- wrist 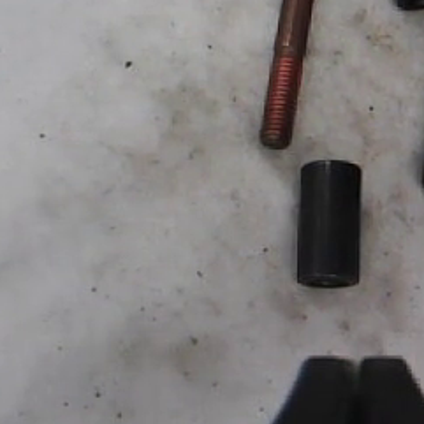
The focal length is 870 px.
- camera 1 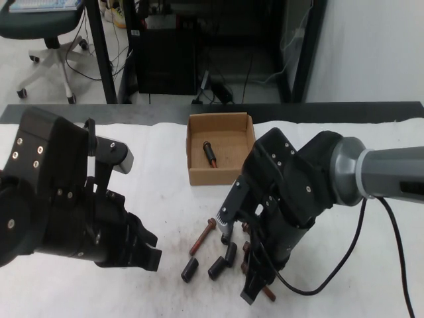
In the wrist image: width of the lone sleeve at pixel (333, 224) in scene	0.7 in
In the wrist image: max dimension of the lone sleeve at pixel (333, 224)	1.4 in
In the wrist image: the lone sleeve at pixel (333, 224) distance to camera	9.3 in
